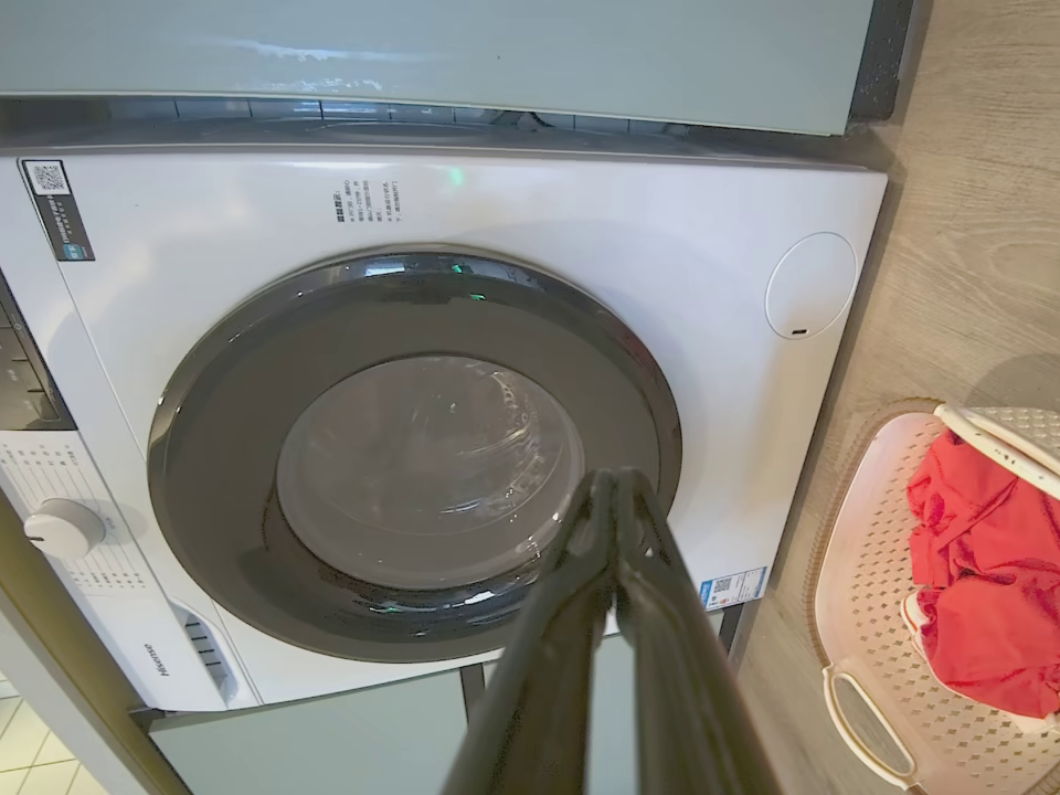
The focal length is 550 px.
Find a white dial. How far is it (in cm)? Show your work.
Location: (64, 528)
Endpoints: (42, 506), (88, 552)
Size in pixels = √((88 − 42)² + (552 − 506)²) = 65 px
True size ≈ 5.3 cm
Distance from the camera = focal length × true size ÷ size in pixels = 550 × 5.3 ÷ 65 = 44.8 cm
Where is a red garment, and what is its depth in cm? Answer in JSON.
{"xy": [1031, 605], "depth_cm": 37.7}
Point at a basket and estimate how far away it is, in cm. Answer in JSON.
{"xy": [967, 754], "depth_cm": 41.0}
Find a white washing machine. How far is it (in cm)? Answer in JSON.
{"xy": [299, 354], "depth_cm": 42.3}
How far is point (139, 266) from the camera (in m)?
0.39
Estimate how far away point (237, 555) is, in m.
0.49
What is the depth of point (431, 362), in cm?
49.2
